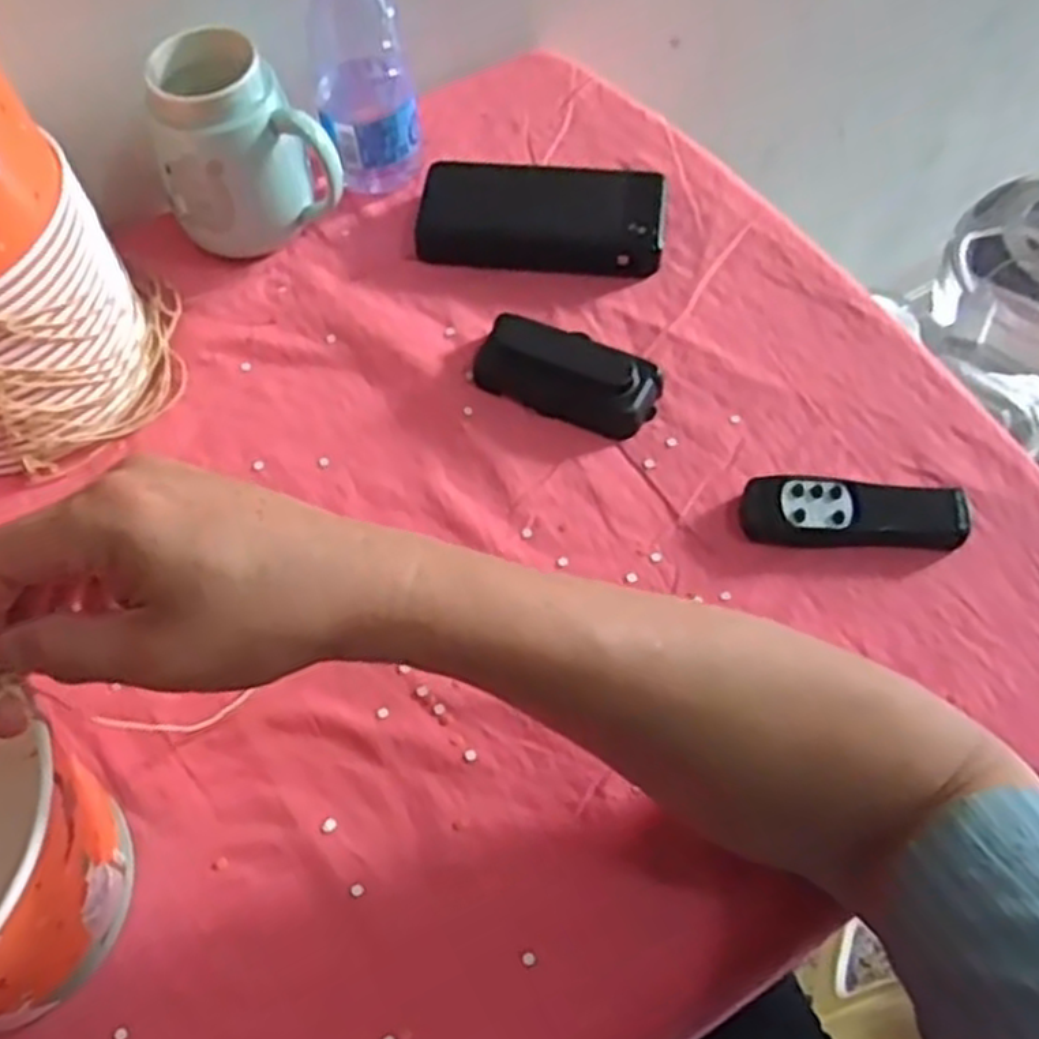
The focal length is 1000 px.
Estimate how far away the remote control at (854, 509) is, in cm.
52.9
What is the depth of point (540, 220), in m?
0.617
